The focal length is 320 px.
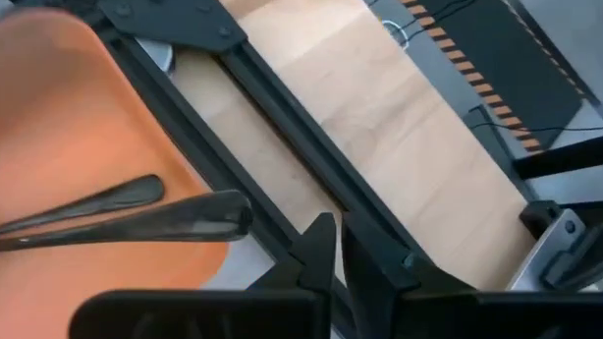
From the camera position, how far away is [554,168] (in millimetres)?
1078

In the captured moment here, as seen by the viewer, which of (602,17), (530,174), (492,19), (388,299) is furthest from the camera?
(602,17)

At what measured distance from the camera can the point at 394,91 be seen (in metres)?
0.25

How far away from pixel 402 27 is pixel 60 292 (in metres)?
1.41

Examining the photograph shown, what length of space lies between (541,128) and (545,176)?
0.25m

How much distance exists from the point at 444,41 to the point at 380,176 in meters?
1.31

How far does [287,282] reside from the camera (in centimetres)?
6.0

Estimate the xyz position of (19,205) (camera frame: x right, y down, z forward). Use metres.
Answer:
(-0.148, 0.019, 0.167)

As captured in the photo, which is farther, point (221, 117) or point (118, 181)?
point (221, 117)

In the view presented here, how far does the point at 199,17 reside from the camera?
196 millimetres

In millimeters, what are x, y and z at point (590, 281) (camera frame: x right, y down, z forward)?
(196, 76, 211)

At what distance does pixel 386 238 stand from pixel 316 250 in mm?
20

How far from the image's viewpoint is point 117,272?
17.4 cm

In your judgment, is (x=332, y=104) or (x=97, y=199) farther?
(x=332, y=104)

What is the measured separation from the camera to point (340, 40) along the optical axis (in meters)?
0.25

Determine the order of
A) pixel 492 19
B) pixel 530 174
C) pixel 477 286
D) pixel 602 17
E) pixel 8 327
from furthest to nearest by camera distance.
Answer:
pixel 602 17 > pixel 492 19 > pixel 530 174 > pixel 477 286 > pixel 8 327

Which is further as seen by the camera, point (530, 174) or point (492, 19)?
point (492, 19)

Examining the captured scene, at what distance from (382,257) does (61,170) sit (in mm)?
185

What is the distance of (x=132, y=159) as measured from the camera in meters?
0.19

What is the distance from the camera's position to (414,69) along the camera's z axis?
261 millimetres

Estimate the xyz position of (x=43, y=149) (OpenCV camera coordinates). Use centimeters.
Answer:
(-14.3, -1.1, 17.5)

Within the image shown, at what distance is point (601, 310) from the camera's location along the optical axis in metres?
0.03

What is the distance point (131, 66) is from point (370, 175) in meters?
0.17
